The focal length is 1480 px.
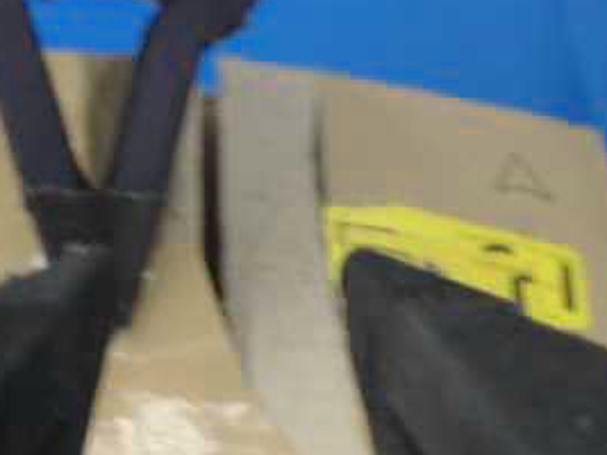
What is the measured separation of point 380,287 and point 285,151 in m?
0.203

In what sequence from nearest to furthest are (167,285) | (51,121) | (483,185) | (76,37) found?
(51,121)
(167,285)
(483,185)
(76,37)

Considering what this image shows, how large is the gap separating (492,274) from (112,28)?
0.255 m

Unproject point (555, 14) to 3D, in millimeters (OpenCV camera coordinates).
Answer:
(103, -87, 608)

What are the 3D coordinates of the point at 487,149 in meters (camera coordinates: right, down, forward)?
(0.045, -0.019, 0.365)

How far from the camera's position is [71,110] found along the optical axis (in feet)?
1.118

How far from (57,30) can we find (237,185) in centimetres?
23.1

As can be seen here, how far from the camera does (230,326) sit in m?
0.305

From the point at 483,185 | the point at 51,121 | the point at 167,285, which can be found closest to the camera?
the point at 51,121

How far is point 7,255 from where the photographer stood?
31.0 cm

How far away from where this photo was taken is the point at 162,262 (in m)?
0.312

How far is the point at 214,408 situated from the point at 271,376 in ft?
0.051

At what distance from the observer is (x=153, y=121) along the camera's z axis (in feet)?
0.905

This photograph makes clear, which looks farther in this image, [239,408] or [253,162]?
[253,162]

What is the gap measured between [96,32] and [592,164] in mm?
233

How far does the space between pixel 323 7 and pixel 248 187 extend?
10.28 inches

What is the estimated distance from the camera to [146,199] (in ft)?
0.899

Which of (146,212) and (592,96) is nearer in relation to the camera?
(146,212)

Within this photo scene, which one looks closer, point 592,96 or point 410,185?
point 410,185

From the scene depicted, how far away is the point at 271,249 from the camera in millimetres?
322

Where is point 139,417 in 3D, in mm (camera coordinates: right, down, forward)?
(-31, 36, 283)

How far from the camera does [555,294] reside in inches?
13.23

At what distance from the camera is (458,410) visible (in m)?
0.115
